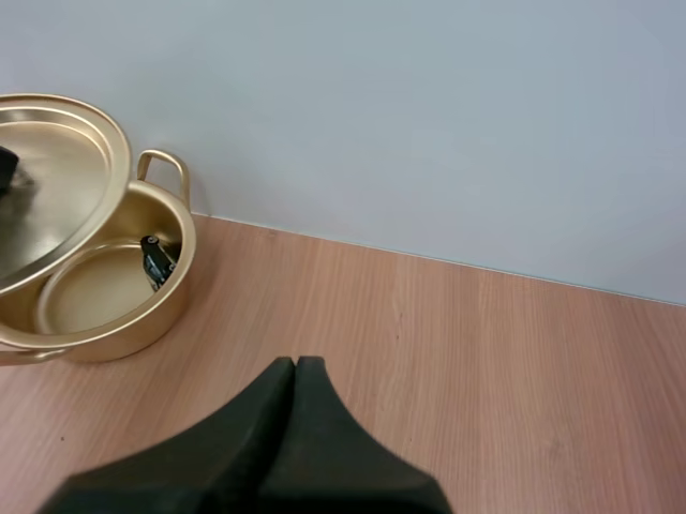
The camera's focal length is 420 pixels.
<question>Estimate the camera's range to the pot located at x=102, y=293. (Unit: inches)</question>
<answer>14.8 in</answer>
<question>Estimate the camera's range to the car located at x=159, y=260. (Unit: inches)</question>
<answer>14.1 in</answer>
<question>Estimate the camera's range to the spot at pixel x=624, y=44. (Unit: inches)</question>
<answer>9.6 in</answer>
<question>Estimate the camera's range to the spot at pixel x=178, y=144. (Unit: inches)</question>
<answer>14.7 in</answer>
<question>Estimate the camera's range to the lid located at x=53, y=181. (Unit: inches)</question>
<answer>10.2 in</answer>
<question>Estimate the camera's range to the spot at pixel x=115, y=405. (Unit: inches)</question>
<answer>12.5 in</answer>
